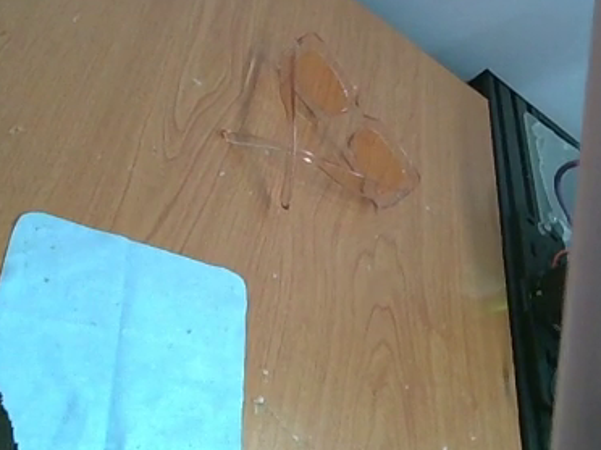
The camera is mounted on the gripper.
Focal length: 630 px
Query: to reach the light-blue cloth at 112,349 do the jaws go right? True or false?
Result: false
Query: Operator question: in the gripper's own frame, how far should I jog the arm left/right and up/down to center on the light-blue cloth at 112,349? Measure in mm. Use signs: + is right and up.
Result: [-98, -127]
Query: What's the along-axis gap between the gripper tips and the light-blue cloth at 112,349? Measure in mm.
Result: 178
